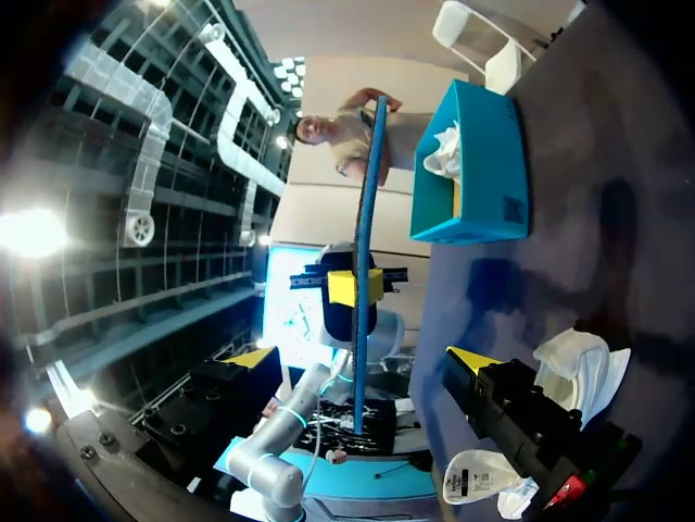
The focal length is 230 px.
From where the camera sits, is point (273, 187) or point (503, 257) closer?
point (503, 257)

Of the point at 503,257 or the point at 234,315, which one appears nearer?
the point at 503,257

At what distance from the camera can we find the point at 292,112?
4637 mm

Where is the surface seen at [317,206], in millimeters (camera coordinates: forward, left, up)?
(2073, 429, 579)

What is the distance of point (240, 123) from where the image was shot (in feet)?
12.66

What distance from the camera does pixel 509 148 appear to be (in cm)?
30.6

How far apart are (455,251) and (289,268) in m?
1.51

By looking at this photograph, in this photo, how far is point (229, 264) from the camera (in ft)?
16.92

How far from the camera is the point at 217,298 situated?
4.59 metres

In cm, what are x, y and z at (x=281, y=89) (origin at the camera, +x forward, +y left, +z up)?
(399.3, 194.8, 425.4)

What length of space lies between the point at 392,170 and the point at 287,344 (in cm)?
193.1

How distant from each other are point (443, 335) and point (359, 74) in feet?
7.96

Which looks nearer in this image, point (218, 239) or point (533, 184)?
point (533, 184)

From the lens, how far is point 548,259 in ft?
0.86

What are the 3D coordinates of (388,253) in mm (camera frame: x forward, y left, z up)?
(1970, -217, 118)

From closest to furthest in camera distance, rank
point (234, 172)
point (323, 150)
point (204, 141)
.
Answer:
point (323, 150) < point (204, 141) < point (234, 172)

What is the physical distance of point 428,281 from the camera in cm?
89.8

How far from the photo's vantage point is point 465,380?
0.271ft

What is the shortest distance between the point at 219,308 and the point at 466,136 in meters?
5.55

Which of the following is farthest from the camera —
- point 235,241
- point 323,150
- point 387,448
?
point 235,241

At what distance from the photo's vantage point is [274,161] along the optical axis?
5147 millimetres

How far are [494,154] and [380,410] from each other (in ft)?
5.02

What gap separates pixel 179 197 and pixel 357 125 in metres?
4.00
